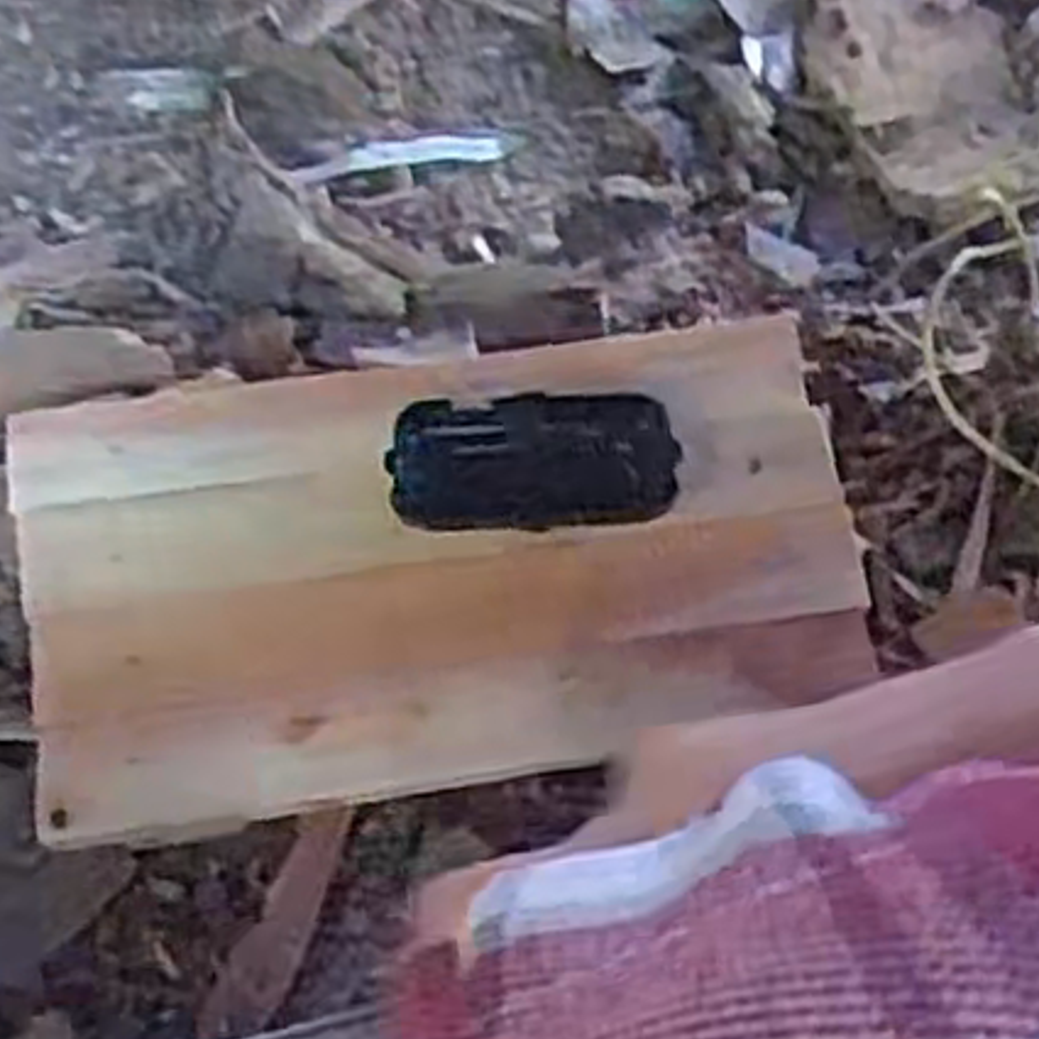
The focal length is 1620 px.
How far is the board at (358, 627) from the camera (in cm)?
64.2
